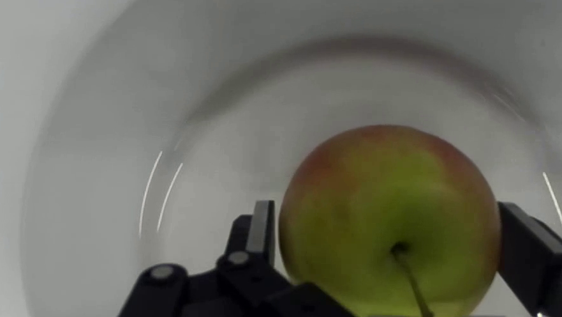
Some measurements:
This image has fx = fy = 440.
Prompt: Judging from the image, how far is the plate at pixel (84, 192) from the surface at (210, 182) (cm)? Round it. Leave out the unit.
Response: 5

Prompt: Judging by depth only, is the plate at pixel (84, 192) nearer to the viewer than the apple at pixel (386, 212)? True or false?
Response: false

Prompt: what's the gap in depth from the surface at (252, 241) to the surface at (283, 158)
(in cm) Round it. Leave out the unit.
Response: 5

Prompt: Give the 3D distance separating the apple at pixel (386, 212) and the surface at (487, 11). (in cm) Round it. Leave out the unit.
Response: 9

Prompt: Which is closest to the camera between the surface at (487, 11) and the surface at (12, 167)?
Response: surface at (487, 11)

